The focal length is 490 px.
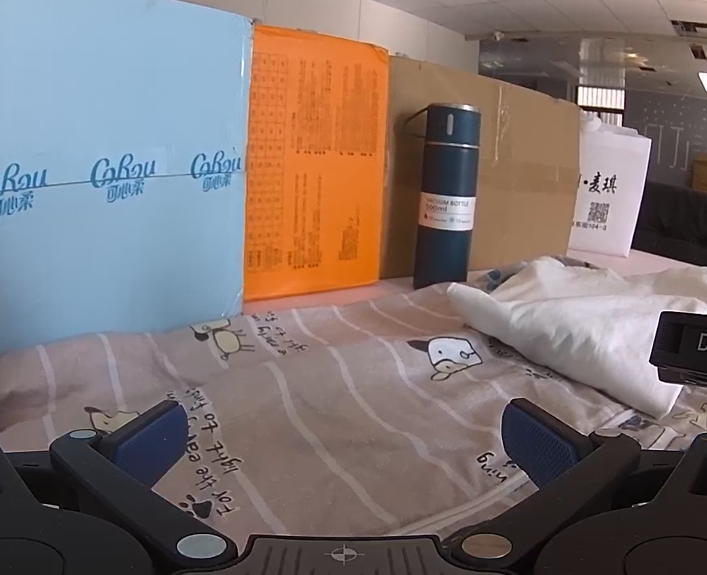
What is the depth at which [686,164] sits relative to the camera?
16.835 ft

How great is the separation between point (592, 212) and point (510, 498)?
2.759 ft

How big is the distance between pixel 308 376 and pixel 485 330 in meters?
0.164

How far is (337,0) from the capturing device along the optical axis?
4484 mm

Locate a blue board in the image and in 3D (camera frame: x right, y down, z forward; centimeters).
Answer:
[38,163], at (-20.4, -8.1, 26.1)

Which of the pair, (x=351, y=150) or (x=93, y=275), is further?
(x=351, y=150)

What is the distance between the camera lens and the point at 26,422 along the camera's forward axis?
21.3 centimetres

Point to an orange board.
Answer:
[315, 163]

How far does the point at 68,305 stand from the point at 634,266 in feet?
3.073

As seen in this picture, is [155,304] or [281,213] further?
[281,213]

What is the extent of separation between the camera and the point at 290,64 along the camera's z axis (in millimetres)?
468

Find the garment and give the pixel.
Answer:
[584, 320]

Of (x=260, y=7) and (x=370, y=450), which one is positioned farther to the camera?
(x=260, y=7)

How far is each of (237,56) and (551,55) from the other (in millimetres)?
6292

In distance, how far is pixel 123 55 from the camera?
29.1 cm

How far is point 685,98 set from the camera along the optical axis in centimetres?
490.9

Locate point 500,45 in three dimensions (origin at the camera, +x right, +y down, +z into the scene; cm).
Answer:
(197.7, -324.1, 574.8)

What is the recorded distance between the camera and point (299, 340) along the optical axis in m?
0.418

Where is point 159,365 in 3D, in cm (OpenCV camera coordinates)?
(-13.6, 5.5, 31.9)

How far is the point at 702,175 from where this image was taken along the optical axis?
497.6 centimetres
